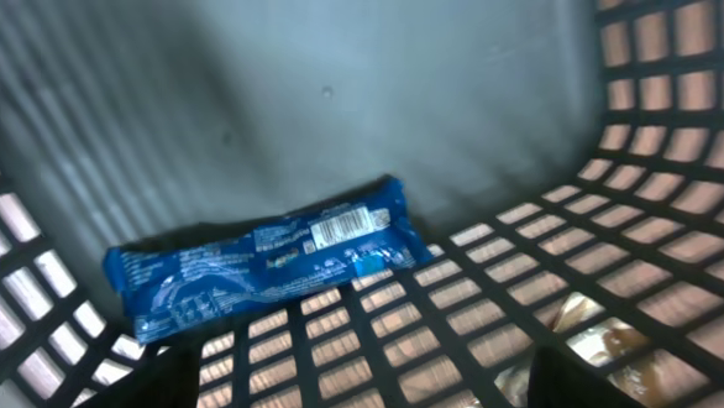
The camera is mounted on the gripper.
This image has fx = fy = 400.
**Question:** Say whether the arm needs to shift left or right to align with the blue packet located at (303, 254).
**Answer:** Pretty sure it's left.

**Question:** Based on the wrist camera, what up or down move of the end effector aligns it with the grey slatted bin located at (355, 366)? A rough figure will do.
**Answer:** I'd say 79 millimetres down.

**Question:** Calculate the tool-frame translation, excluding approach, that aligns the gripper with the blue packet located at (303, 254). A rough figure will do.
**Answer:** Shift 33 millimetres left and 51 millimetres down.

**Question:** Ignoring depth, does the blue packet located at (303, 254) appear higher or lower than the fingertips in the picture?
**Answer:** The blue packet located at (303, 254) is higher in the picture.

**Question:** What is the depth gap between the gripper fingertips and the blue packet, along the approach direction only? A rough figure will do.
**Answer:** About 139 millimetres.

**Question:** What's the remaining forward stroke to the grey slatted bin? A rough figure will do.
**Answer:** The grey slatted bin: 77 millimetres.

